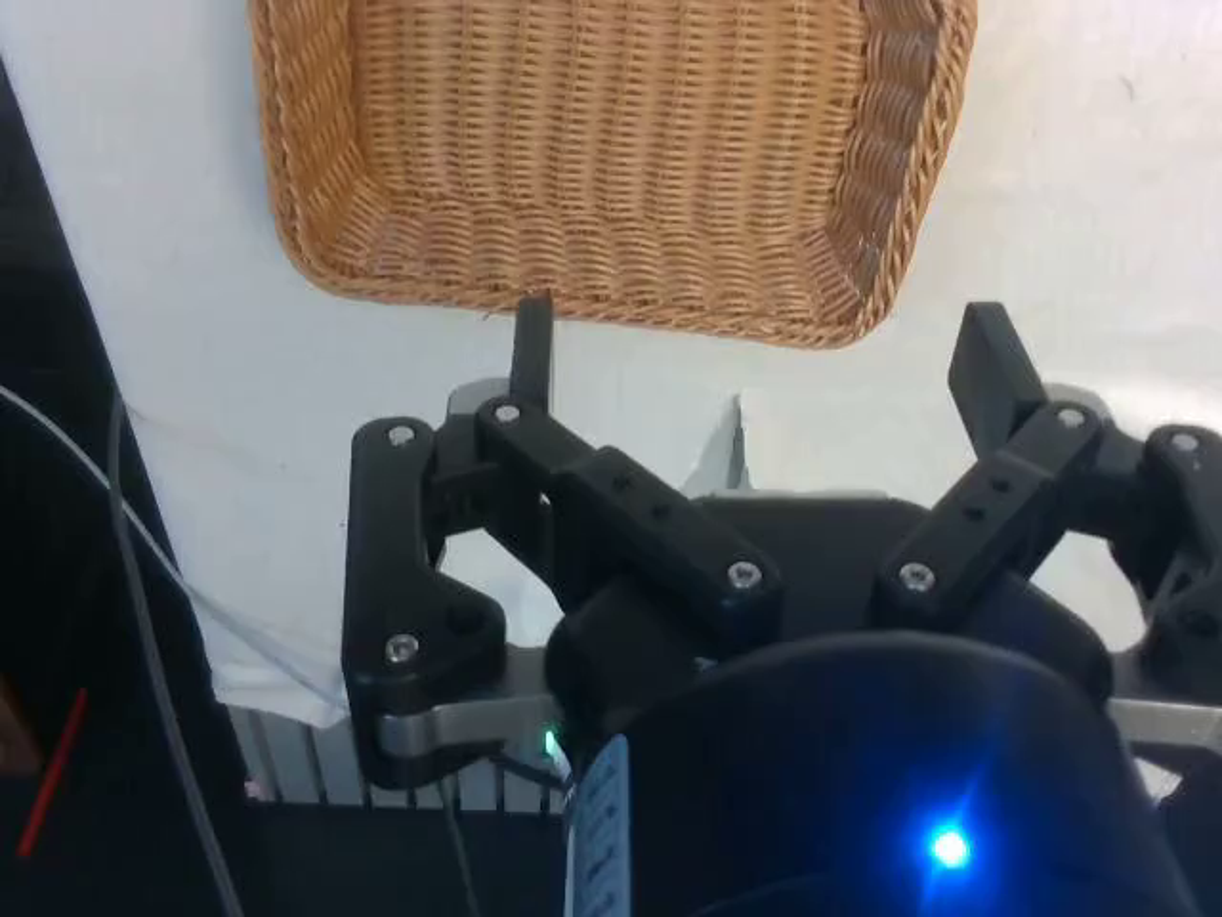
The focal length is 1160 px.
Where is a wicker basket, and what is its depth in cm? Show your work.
Position in the image: (715, 167)
Edge pixels: (270, 173), (936, 173)
Size in the image = 936 - 270 = 666 px
Real size ≈ 29.8 cm
Depth = focal length × real size / size in the image = 1160 × 29.8 / 666 = 51.9 cm
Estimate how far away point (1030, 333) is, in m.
0.652
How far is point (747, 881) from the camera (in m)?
0.100
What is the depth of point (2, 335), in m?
1.599
